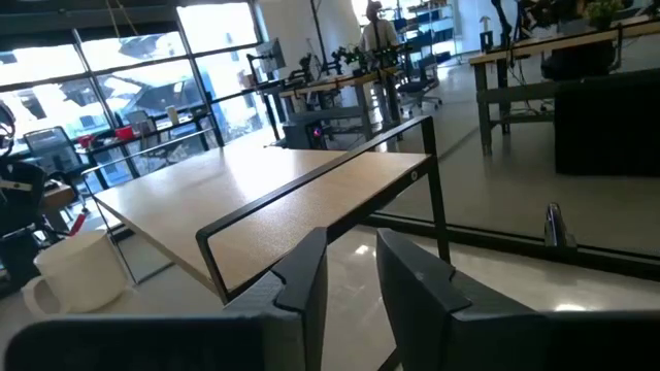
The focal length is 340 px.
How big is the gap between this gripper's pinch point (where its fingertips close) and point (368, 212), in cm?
13.3

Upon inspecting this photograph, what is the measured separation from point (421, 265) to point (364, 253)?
1.252 ft

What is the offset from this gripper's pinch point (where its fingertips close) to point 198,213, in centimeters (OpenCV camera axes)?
(-12.1, 0.6, 17.6)

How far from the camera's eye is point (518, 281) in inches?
13.26

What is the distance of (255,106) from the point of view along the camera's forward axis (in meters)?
4.48

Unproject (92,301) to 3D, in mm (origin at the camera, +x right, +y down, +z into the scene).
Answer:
(-337, 166, 475)

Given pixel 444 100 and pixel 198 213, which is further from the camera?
pixel 444 100

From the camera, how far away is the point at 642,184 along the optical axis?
139.3 cm

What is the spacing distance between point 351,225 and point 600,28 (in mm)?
1971

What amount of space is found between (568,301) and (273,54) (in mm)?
4425

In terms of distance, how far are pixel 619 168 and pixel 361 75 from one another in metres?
2.48

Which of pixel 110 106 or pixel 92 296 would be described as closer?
pixel 92 296

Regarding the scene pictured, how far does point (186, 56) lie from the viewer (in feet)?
13.46

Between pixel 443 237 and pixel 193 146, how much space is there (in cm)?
431.8

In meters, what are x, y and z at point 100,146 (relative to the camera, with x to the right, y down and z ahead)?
(-2.550, -0.426, 3.725)

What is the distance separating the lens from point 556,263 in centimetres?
34.4

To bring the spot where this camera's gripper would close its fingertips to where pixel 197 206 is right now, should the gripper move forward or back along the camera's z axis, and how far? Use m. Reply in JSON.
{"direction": "forward", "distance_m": 0.195}

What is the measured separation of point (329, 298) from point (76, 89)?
4396mm

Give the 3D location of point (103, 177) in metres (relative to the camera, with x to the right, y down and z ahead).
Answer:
(-2.464, -0.079, 3.650)

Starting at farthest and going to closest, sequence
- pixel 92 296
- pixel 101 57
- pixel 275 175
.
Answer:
pixel 101 57, pixel 92 296, pixel 275 175

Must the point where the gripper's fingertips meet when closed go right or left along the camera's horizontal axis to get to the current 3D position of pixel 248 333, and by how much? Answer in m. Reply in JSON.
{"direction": "left", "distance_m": 0.019}

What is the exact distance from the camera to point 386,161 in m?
0.30

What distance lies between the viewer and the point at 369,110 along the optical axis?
3543mm

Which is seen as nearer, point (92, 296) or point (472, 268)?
point (472, 268)

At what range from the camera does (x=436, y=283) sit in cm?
7.0

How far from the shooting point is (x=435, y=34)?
4.04 m

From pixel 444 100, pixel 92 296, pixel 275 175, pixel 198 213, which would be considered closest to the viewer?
pixel 198 213
